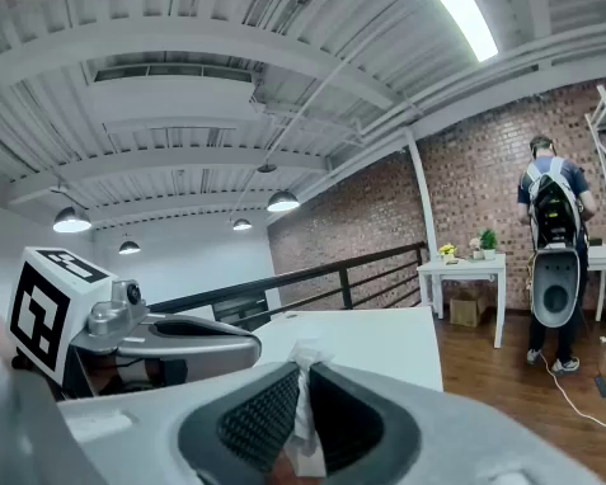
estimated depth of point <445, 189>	2.11 m
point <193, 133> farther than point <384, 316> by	1.48 m
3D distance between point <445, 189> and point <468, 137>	0.71 m
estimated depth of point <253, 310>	5.81 m
